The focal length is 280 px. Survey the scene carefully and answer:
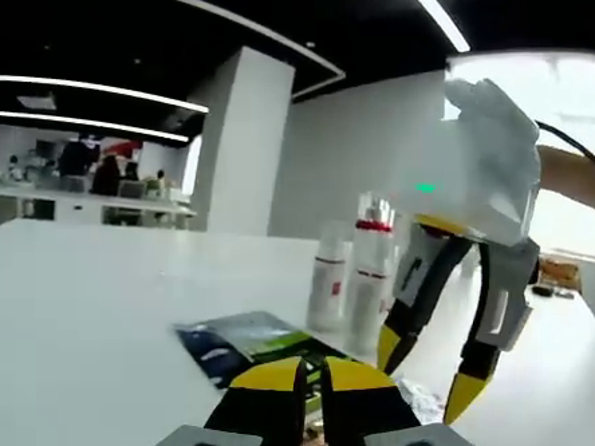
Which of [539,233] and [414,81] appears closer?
[539,233]

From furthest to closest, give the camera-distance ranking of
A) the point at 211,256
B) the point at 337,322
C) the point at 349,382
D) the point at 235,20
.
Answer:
the point at 235,20, the point at 211,256, the point at 337,322, the point at 349,382

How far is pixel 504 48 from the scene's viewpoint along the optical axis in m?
1.710

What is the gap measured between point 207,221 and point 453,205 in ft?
8.620

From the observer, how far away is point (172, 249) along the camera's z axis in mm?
606

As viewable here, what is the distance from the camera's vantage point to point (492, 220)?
0.342ft

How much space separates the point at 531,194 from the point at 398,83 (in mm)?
3056

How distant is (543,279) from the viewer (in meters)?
0.775

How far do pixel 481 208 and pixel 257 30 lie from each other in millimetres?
2985

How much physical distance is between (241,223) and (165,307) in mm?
2517

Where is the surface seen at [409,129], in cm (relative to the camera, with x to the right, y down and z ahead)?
(107.1, -90.7, 248.4)

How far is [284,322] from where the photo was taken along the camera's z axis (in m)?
0.310

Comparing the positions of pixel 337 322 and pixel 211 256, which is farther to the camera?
pixel 211 256

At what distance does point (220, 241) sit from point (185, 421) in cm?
69.1

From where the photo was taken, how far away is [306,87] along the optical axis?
3.389 m

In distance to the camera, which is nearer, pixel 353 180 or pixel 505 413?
pixel 505 413

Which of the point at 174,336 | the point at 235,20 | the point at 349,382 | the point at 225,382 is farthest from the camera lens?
the point at 235,20

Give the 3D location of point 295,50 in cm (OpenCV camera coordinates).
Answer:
(-3.5, -187.6, 268.0)

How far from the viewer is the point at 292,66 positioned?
116.40 inches

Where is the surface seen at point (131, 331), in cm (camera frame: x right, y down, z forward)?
(-15.7, 10.2, 22.2)

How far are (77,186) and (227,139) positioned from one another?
2111mm

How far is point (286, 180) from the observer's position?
11.966ft

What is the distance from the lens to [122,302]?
0.279 meters
